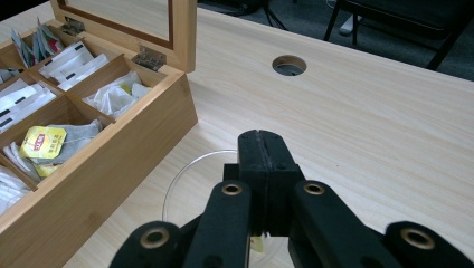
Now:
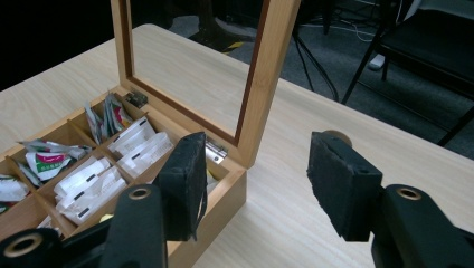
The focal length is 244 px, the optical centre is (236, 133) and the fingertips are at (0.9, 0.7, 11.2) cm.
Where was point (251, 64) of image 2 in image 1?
out of view
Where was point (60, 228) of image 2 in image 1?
out of view
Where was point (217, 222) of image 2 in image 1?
[162, 133]
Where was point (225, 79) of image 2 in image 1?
out of view
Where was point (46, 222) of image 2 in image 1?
out of view
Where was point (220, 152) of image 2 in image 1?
[160, 64]
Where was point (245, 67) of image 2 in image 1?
out of view
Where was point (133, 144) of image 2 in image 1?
[70, 70]
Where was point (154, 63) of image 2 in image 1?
out of view
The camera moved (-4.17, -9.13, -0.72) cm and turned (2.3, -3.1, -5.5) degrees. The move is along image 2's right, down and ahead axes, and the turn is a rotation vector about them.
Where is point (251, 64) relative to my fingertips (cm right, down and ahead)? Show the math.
Same point in image 1: out of view, so can't triangulate
Depth by eye ≈ 20.1 cm
Right of the camera = (x - centre x) * depth / focal length = (251 - 236) * 20.1 / 244 = 1.2 cm
Down from the camera = (y - centre y) * depth / focal length = (64 - 133) * 20.1 / 244 = -5.7 cm
Offset = (right, down, depth) - fingertips = (1.2, -5.7, 20.1) - (0.9, 0.7, 11.2) = (0.3, -6.4, 8.9) cm
Between the fingers? no
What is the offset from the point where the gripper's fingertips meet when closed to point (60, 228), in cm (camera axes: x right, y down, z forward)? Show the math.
Same point in image 1: out of view, so can't triangulate
Depth by eye ≈ 21.4 cm
Right of the camera ≈ -15.6 cm
Down from the camera ≈ 8.4 cm
Offset = (right, down, depth) - fingertips = (-15.6, 8.4, 21.4) - (0.9, 0.7, 11.2) = (-16.5, 7.7, 10.2) cm
Between the fingers? no
